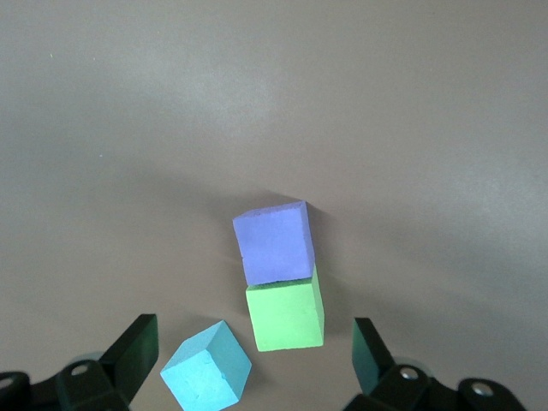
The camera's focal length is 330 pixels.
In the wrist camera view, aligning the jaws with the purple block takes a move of 0.7 cm right and 2.9 cm up.
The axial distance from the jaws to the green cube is 12.7 cm.
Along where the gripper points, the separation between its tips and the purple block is 12.6 cm.
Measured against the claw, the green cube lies right.
